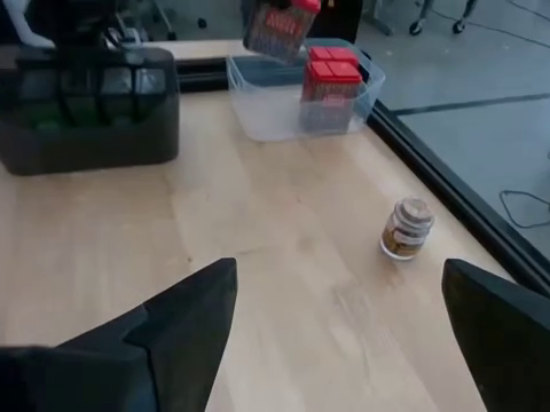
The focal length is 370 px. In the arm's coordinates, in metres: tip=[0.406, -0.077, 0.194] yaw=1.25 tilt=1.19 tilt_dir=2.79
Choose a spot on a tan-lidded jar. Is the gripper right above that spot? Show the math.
Tan-lidded jar: at (410, 221)
Spot straight below the gripper: below the picture
Gap right in the picture ≈ 0.101 m
Gap up in the picture ≈ 0.180 m
Picture right, in the arm's axes = (cos(yaw), sin(yaw)) = (cos(1.25), sin(1.25)) = (0.315, 0.949)
Picture up, in the arm's axes = (-sin(yaw), cos(yaw)) = (-0.949, 0.315)
Move = gap right × picture right + gap up × picture up = 0.101 × (0.315, 0.949) + 0.180 × (-0.949, 0.315) = (-0.139, 0.153) m
New position = tip + move = (0.406, -0.077) + (-0.139, 0.153) = (0.267, 0.076) m
Length of the move = √((-0.139)² + 0.153²) = 0.207 m
Lined up (within 0.02 m)? 0.207 ≥ 0.02, so no
